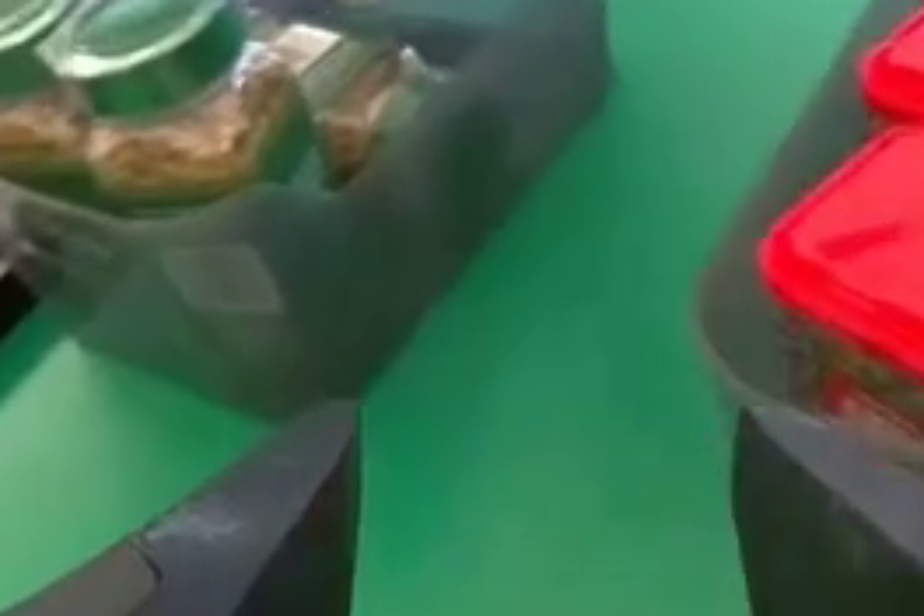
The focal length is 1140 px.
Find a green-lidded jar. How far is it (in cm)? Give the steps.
Pixel: (201, 127)
Edges: (91, 113), (279, 60)
Size in pixels = √((279 - 91)² + (113 - 60)²) = 195 px
Actual size ≈ 4.7 cm
Depth = focal length · actual size / size in pixels = 1140 · 4.7 / 195 = 27.5 cm
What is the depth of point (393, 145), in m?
0.303
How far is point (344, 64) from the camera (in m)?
0.348
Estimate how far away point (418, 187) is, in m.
0.315
